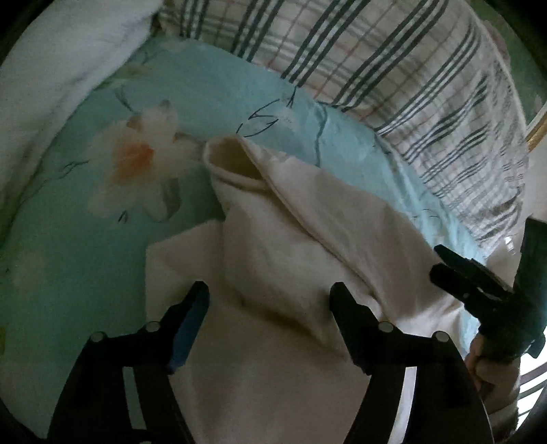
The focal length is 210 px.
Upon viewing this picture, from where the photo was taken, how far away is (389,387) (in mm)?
44

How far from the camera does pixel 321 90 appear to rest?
25.3cm

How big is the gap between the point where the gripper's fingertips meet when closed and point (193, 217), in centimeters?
6.9

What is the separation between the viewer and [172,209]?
5.44 inches

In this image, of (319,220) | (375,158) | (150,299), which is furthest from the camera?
(375,158)

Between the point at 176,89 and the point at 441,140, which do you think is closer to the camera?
the point at 176,89

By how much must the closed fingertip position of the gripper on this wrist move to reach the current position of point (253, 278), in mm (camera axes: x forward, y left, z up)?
(-23, 8, 9)

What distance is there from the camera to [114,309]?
0.10 metres

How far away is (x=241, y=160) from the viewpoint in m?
0.14

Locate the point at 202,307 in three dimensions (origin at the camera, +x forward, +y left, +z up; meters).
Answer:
(0.099, 0.034, -0.040)

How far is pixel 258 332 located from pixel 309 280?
0.136 ft

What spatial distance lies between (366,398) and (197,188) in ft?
0.52

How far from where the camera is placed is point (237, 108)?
0.627 feet

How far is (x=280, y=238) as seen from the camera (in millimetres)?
121

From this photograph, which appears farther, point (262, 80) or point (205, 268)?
point (262, 80)

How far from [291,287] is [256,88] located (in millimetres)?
221

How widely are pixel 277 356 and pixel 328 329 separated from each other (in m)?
0.03

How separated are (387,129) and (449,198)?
28.7cm

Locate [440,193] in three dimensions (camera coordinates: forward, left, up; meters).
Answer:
(0.372, -0.403, 0.083)

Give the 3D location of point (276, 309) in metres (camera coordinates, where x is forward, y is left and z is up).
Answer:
(0.109, -0.004, -0.043)

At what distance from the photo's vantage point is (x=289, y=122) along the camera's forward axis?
0.22 meters

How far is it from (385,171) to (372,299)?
235 millimetres

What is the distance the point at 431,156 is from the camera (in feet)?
0.97

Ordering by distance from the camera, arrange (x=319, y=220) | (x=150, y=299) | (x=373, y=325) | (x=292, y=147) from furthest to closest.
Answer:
(x=292, y=147)
(x=319, y=220)
(x=150, y=299)
(x=373, y=325)

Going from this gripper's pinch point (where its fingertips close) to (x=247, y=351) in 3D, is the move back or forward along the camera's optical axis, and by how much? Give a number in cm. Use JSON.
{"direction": "back", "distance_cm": 2.7}

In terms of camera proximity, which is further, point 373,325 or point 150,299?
point 150,299

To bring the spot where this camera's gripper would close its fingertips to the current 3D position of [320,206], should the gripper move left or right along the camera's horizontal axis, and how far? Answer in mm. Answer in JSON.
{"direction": "right", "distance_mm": 34}
